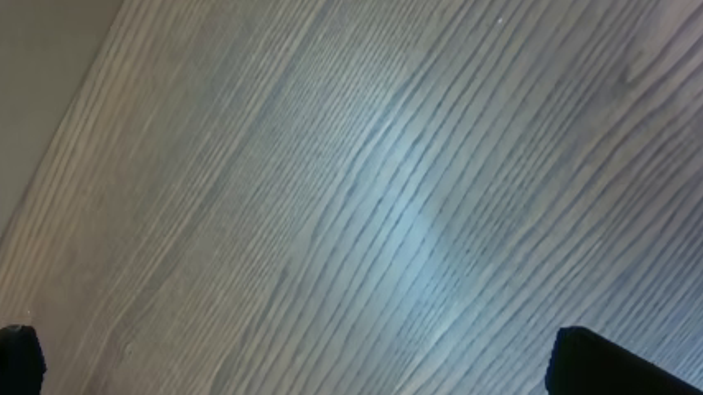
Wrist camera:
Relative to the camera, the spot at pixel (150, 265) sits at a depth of 17.9 inches.
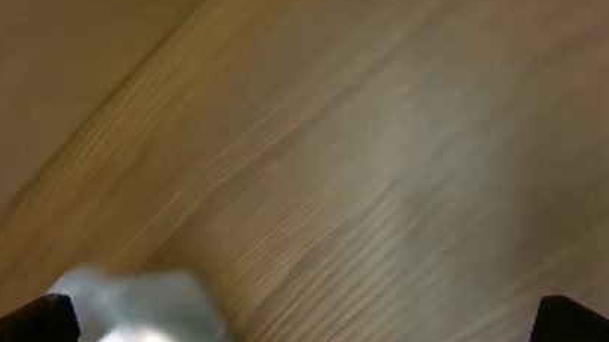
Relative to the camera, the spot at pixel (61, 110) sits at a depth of 18.6 inches.
